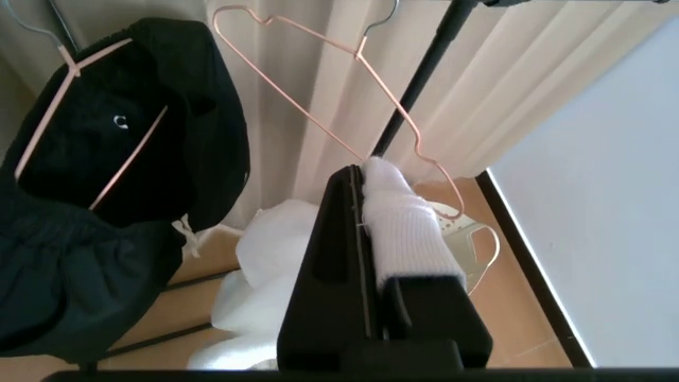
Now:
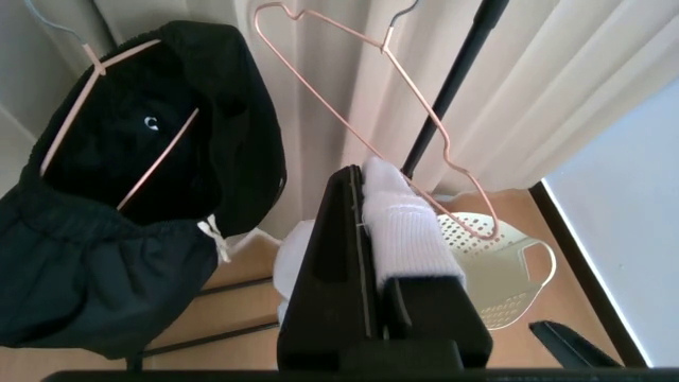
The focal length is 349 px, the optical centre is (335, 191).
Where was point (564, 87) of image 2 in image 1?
[508, 85]
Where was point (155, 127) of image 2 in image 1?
[125, 126]
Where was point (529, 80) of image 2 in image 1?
[478, 78]
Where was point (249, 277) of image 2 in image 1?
[212, 270]
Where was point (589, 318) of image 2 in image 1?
[526, 293]
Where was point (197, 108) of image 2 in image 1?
[166, 106]
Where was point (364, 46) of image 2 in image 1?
[324, 47]
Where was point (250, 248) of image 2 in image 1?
[211, 241]
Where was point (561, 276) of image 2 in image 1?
[503, 257]
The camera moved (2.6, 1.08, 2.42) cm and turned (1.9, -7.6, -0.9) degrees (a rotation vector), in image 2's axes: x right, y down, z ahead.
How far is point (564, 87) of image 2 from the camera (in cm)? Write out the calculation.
Same point in image 1: (508, 85)
Lens distortion: small
Corrected for the turn = (508, 85) rotated by (-1.9, 7.6, 0.9) degrees = (570, 93)
Disparity in x = 570 - 564 = 6 px, too small to triangulate
Estimated depth ≈ 96.0 cm
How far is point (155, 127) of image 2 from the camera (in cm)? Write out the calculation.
Same point in image 1: (125, 126)
Lens distortion: small
Corrected for the turn = (125, 126) rotated by (-1.9, 7.6, 0.9) degrees = (186, 139)
Disparity in x = 186 - 155 = 31 px
Pixels from centre = 186 - 335 = -149 px
Depth = (focal length · move right - pixels from centre · move ahead) / disparity = (349 · 2.6 - (-149) · 2.42) / 31 = (907.4 - (-360.58)) / 31 = 1267.98 / 31 = 40.9 cm
